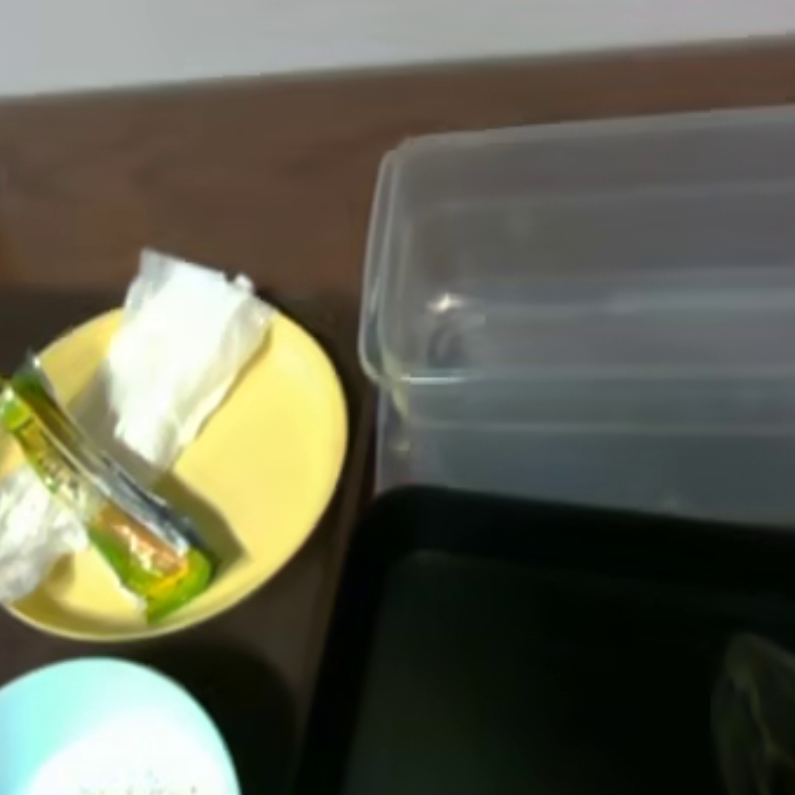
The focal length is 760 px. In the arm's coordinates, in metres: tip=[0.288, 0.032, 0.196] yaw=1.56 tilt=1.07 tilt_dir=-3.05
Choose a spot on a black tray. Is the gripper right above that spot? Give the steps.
Black tray: at (571, 681)
Spot straight below the gripper: below the picture
Offset right in the picture: about 0.052 m
Offset up in the picture: about 0.061 m
Picture right, in the arm's axes = (cos(yaw), sin(yaw)) = (cos(1.56), sin(1.56)) = (0.011, 1.000)
Picture up, in the arm's axes = (-sin(yaw), cos(yaw)) = (-1.000, 0.011)
Move = offset right * picture right + offset up * picture up = 0.052 * (0.011, 1.000) + 0.061 * (-1.000, 0.011) = (-0.060, 0.053) m
New position = tip + move = (0.288, 0.032) + (-0.060, 0.053) = (0.228, 0.085) m
Length of the move = sqrt((-0.060)^2 + 0.053^2) = 0.080 m
Lined up (within 0.02 m)? 0.080 >= 0.02, so no
